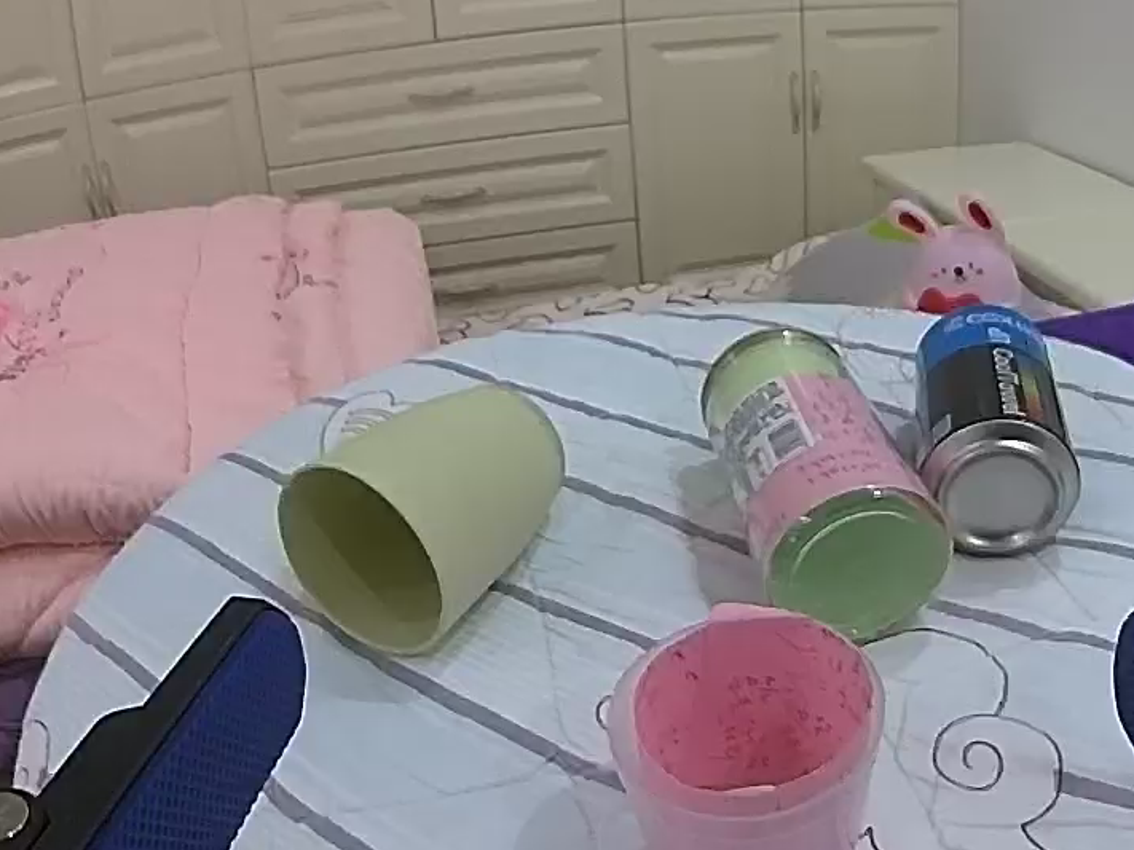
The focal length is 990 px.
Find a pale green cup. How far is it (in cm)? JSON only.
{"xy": [418, 514], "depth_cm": 31.2}
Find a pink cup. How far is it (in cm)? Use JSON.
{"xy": [745, 731], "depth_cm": 25.8}
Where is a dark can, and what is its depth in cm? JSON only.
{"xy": [994, 434], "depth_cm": 35.3}
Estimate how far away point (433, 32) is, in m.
1.90
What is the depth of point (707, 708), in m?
0.26
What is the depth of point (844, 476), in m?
0.32
